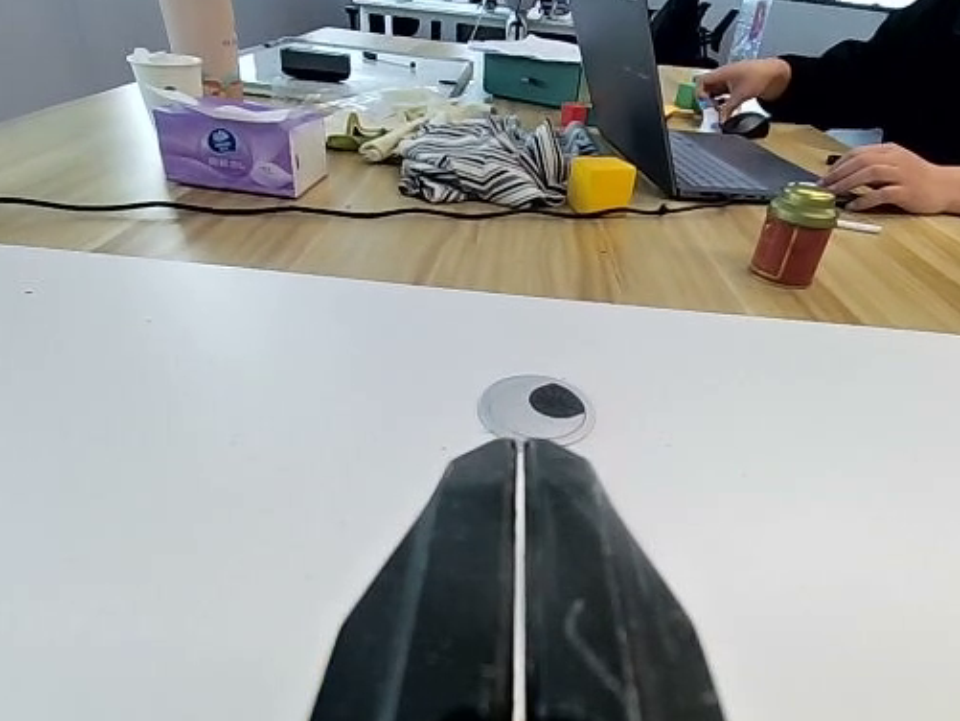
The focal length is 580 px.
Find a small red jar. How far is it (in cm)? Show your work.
Location: (801, 219)
Endpoints: (765, 222), (825, 246)
Size in the image = √((825 − 765)² + (246 − 222)²) = 65 px
True size ≈ 4.8 cm
Distance from the camera = focal length × true size / size in the image = 580 × 4.8 / 65 = 42.8 cm
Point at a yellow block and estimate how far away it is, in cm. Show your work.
Location: (600, 181)
Endpoints: (570, 185), (633, 185)
Size in the image = 633 − 570 = 63 px
True size ≈ 6.2 cm
Distance from the camera = focal length × true size / size in the image = 580 × 6.2 / 63 = 57.1 cm
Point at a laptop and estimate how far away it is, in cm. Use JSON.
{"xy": [700, 167], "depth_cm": 70.9}
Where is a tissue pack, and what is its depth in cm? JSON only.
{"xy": [227, 144], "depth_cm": 52.3}
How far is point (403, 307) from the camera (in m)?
0.359
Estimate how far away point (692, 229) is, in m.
0.559
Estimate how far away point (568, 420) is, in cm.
28.6
